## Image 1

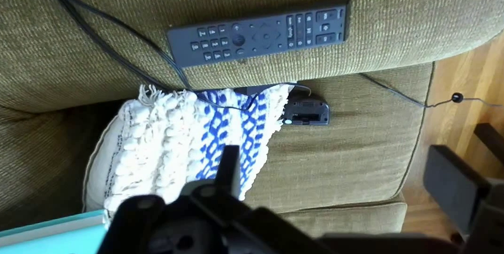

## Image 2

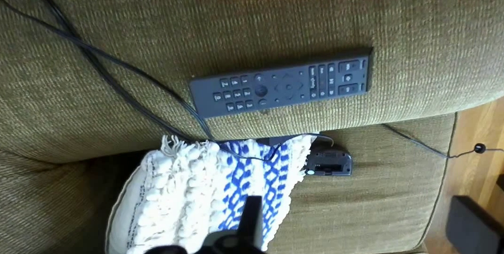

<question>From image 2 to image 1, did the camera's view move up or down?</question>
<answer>down</answer>
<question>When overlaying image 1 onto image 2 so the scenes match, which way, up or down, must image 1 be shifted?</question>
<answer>down</answer>
